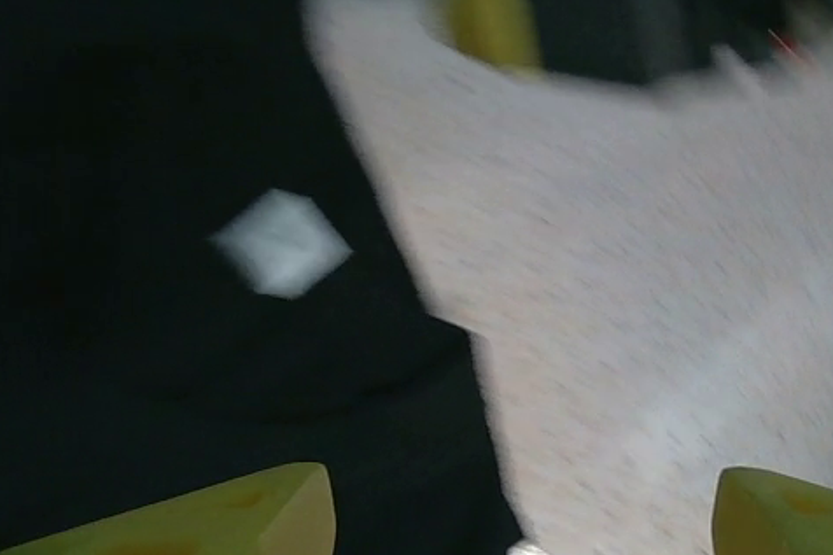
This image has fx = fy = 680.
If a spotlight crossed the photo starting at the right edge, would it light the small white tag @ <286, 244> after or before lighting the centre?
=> after
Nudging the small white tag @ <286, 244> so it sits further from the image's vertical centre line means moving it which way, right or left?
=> left
